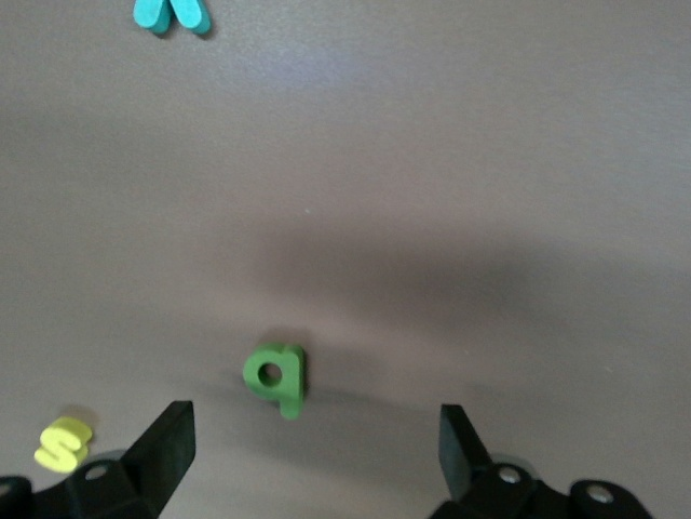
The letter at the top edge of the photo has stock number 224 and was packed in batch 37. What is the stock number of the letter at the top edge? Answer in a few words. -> Stock number 224.
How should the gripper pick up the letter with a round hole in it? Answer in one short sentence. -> Close the jaws gently on its outer sides and lift it straight up.
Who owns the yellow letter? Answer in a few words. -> Can't tell from the photo.
Measure the straight-line distance from the dark green stemmed foam letter at 276,375 to the surface at 411,200. In cm, please. Leave out the unit. -> 9.4
Need the farther of the surface at 217,488 and the surface at 411,200 from the camera. -> surface at 217,488
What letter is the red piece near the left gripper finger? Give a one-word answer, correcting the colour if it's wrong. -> Yellow
I need to know if the dark green stemmed foam letter at 276,375 is closer than 10cm to the camera. (Y/N) -> N
